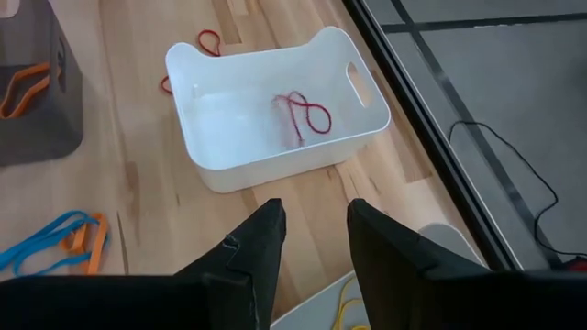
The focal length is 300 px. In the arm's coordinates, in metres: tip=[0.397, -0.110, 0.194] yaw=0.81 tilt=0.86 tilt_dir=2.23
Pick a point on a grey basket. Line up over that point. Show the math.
Grey basket: at (41, 136)
Spot straight below the gripper: (270, 280)
Error right in the image ≈ -0.207 m
Error up in the image ≈ 0.106 m
Image right, in the arm's axes = (cos(yaw), sin(yaw)) = (cos(0.81), sin(0.81)) = (0.689, 0.724)
Image up, in the arm's axes = (-sin(yaw), cos(yaw)) = (-0.724, 0.689)
Move = error right * image right + error up * image up = -0.207 * (0.689, 0.724) + 0.106 * (-0.724, 0.689) = (-0.219, -0.077) m
New position = tip + move = (0.397, -0.110) + (-0.219, -0.077) = (0.178, -0.187) m
Length of the move = sqrt((-0.219)^2 + (-0.077)^2) = 0.232 m
Lined up already (within 0.02 m)? 0.232 >= 0.02, so no
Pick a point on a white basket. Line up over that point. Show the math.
White basket: at (227, 86)
Spot straight below the gripper: (270, 280)
Error right in the image ≈ -0.061 m
Error up in the image ≈ 0.209 m
Image right, in the arm's axes = (cos(yaw), sin(yaw)) = (cos(0.81), sin(0.81)) = (0.689, 0.724)
Image up, in the arm's axes = (-sin(yaw), cos(yaw)) = (-0.724, 0.689)
Move = error right * image right + error up * image up = -0.061 * (0.689, 0.724) + 0.209 * (-0.724, 0.689) = (-0.193, 0.100) m
New position = tip + move = (0.397, -0.110) + (-0.193, 0.100) = (0.204, -0.010) m
Length of the move = sqrt((-0.193)^2 + 0.100^2) = 0.217 m
Lined up already (within 0.02 m)? 0.217 >= 0.02, so no
